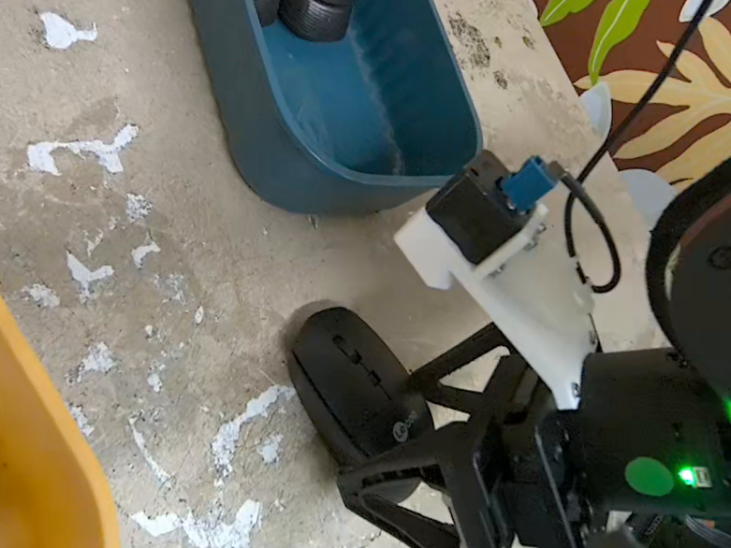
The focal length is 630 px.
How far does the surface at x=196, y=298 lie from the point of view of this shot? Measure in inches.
12.1 in.
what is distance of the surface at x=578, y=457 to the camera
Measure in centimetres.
25.5 cm.
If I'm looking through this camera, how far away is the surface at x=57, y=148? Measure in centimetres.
28.3 cm.
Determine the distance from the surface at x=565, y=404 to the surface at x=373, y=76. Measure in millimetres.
275 mm.
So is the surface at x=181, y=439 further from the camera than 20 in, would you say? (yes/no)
No.
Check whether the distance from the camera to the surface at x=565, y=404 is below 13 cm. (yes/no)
No.
